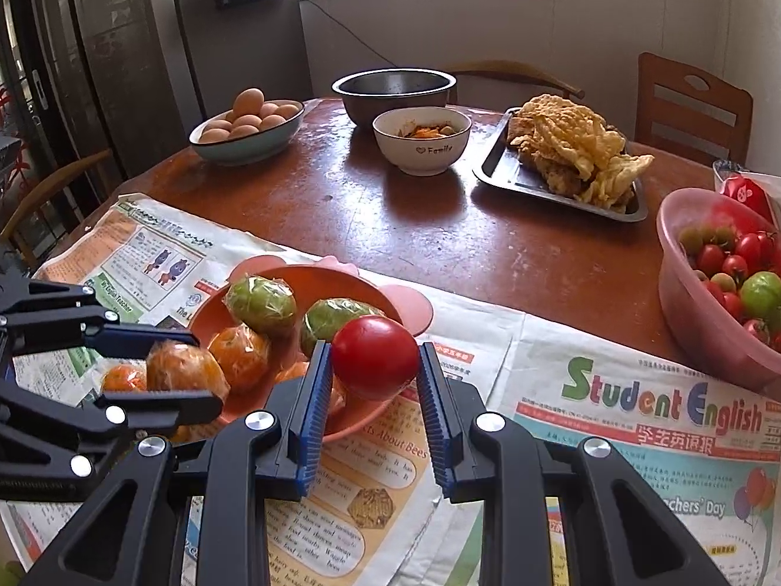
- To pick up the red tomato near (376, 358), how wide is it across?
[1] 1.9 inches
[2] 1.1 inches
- 2
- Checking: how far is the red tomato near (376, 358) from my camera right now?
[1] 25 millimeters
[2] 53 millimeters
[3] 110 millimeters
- 3
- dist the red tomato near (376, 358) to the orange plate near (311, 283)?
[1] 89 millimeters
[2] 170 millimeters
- 2
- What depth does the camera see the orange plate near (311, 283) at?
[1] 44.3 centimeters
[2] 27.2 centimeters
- 2
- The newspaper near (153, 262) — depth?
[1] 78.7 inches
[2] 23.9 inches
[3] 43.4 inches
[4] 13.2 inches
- 4
